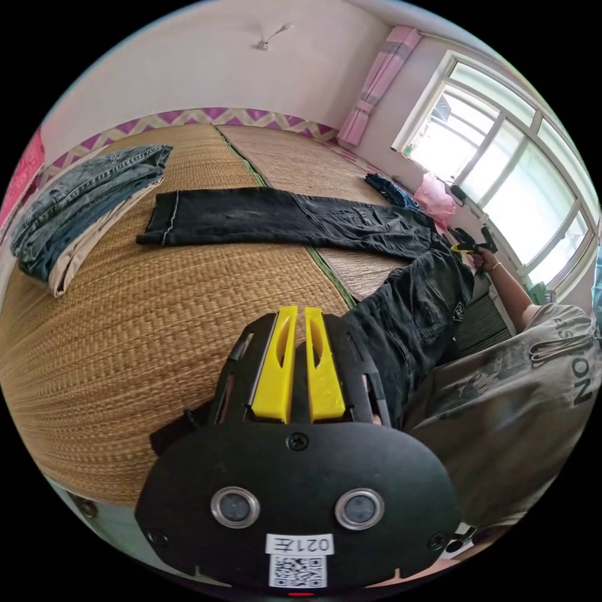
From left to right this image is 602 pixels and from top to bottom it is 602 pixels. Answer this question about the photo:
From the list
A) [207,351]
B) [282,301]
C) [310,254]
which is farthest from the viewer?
[310,254]

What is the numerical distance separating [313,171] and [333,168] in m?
0.276

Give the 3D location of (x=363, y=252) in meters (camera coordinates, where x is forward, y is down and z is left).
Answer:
(0.462, -0.151, -0.167)

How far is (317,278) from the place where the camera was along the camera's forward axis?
13.27 inches

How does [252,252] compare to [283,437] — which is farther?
[252,252]

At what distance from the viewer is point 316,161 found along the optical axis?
0.897 meters

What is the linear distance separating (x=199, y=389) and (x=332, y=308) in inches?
9.46

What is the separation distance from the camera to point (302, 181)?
604 millimetres

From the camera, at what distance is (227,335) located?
0.225 metres

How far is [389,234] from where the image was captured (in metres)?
0.540

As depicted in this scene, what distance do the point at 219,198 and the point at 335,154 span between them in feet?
5.234

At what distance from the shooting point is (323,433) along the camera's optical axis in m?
0.049

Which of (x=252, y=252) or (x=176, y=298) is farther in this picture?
(x=252, y=252)

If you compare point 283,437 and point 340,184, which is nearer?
point 283,437

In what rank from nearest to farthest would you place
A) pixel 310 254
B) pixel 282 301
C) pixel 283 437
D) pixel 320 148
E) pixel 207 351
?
1. pixel 283 437
2. pixel 207 351
3. pixel 282 301
4. pixel 310 254
5. pixel 320 148

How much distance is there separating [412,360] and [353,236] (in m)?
0.359

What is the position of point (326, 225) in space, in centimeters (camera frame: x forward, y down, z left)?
(45.5, -22.3, -6.4)

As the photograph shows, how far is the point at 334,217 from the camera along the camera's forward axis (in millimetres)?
505

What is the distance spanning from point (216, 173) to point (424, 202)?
1590 mm

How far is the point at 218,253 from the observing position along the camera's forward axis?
0.290 meters

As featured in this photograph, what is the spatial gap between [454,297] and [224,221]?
2.548ft

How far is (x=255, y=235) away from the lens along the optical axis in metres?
0.330

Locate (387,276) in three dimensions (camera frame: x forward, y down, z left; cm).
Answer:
(44.0, -8.0, -22.5)
